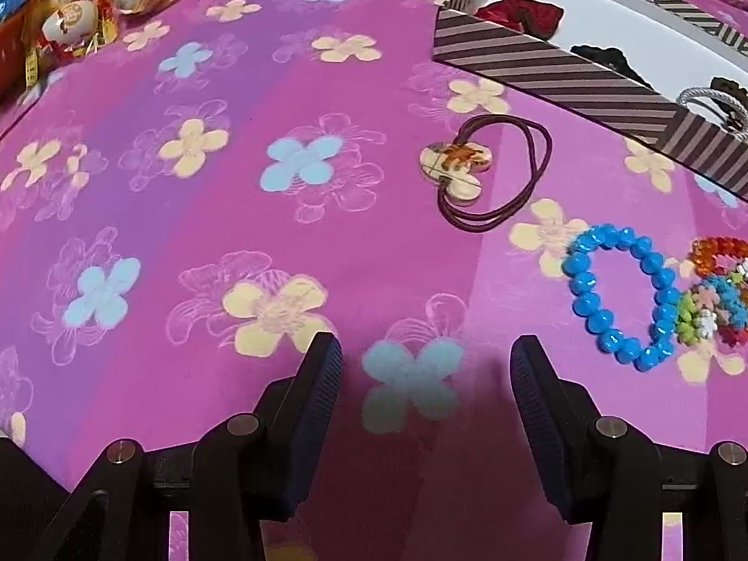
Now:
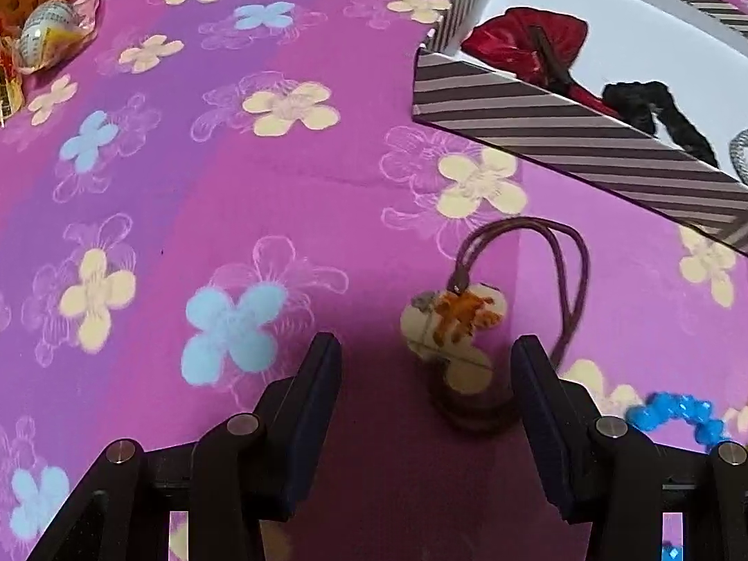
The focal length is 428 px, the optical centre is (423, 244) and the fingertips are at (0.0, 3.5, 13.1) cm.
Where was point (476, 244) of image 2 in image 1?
[472, 126]
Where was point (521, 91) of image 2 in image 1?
[507, 34]
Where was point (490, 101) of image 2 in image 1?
[486, 42]
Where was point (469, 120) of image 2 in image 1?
[472, 57]
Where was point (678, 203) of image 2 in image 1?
[620, 116]
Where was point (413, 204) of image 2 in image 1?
[430, 103]
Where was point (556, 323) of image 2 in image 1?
[527, 174]
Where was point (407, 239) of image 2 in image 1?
[426, 122]
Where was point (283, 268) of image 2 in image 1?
[341, 130]
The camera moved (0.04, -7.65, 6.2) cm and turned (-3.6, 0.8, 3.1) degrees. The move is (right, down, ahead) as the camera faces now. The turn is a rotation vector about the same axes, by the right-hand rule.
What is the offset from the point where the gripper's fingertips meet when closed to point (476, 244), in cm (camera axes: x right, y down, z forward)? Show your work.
Match in image 1: (472, 126)
Lens distortion: small
With the camera's turn undone = (472, 126) rotated by (3.6, -0.8, -3.1) degrees = (460, 94)
Shift in y = 94 - 244 = -150 px
Pixels from centre = 94 - 244 = -150 px
Depth = (focal length * move down - pixels from centre * move ahead) / shift = (428 * (-7.65) - (-150) * 6.2) / (-150) = (-3274.2 - (-930)) / (-150) = -2344.2 / (-150) = 15.6 cm
Right of the camera = (x - centre x) * depth / focal length = (476 - 423) * 15.6 / 428 = 1.9 cm
Down from the camera = (y - centre y) * depth / focal length = (244 - 244) * 15.6 / 428 = 0.0 cm
From the fingertips = (right, down, depth) - fingertips = (1.9, 0.0, 15.6) - (0.0, 3.5, 13.1) = (1.9, -3.5, 2.5) cm
If I closed now, would that point be between the fingertips? no
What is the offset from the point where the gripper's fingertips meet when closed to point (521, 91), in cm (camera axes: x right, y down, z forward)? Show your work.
Match in image 1: (507, 34)
Lens distortion: too large to triangulate
Depth ≈ 14.4 cm
Right of the camera ≈ 3.5 cm
Down from the camera ≈ -5.5 cm
From the fingertips = (right, down, depth) - fingertips = (3.5, -5.5, 14.4) - (0.0, 3.5, 13.1) = (3.5, -9.0, 1.3) cm
If I closed now, would that point be between the fingertips? no
